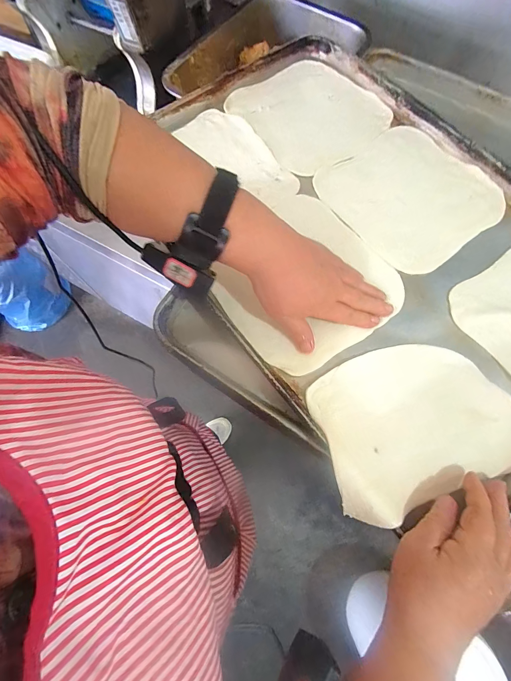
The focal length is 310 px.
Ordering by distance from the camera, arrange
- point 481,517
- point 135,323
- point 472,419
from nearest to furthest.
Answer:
point 481,517, point 472,419, point 135,323

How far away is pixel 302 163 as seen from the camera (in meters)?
0.42

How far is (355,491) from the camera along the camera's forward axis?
26.7 centimetres

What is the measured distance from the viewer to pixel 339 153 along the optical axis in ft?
1.39

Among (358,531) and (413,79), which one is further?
(358,531)

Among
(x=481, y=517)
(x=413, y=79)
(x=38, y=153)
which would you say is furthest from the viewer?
(x=413, y=79)

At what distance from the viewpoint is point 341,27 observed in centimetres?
60.4

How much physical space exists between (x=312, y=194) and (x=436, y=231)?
162 mm

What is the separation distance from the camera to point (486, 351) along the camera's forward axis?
335 mm

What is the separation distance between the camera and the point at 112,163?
20.8cm

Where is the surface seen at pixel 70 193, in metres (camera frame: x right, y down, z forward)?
(-0.137, -0.108, 0.226)

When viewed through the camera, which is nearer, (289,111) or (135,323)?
(289,111)

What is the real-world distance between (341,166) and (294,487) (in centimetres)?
107.3

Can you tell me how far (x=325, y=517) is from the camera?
1.15 meters

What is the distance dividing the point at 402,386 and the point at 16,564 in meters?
0.33

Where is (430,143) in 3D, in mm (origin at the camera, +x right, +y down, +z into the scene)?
(240, -270, 421)

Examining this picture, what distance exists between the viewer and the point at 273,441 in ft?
4.01

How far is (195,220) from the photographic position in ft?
0.79

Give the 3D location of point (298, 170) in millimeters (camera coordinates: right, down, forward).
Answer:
(58, -230, 414)

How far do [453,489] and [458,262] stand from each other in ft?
0.83

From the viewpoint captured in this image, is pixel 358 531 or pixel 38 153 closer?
pixel 38 153

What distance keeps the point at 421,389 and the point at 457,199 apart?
0.26 m

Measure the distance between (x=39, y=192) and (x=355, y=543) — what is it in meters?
1.36
